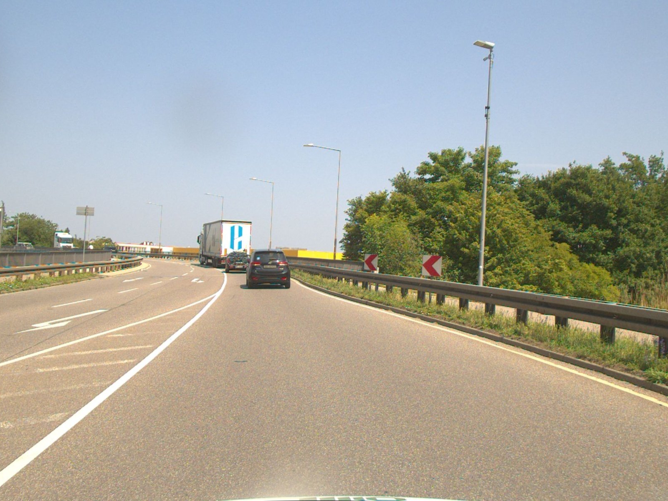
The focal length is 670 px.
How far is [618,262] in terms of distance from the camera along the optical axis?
4025cm

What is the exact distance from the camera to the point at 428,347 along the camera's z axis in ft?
35.9

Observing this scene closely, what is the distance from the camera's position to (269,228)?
57.7m

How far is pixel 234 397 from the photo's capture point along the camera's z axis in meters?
7.02

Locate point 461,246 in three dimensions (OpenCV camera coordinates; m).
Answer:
(6.35, -0.20, 33.80)

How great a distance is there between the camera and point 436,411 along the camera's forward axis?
6.60m

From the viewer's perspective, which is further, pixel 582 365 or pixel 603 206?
pixel 603 206

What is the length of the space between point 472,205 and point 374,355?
89.9ft

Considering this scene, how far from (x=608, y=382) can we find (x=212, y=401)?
4.80 m

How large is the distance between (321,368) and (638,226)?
1488 inches

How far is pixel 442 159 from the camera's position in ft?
157

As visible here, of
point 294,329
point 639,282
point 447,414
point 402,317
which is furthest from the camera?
point 639,282

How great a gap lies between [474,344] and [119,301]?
1254 centimetres

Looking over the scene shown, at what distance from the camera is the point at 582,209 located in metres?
42.2

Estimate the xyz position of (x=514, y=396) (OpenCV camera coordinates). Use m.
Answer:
(1.94, 1.50, 7.32)

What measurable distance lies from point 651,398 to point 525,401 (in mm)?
1519

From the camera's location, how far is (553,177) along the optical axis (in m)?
44.1

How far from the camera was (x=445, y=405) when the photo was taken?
682 centimetres

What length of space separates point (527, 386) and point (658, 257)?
37.0m

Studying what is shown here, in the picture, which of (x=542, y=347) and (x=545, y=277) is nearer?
(x=542, y=347)

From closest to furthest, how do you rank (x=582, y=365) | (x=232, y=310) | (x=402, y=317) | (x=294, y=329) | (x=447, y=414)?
(x=447, y=414) < (x=582, y=365) < (x=294, y=329) < (x=402, y=317) < (x=232, y=310)

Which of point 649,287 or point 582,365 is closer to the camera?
point 582,365

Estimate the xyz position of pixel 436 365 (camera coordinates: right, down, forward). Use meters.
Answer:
(1.41, 1.50, 9.28)
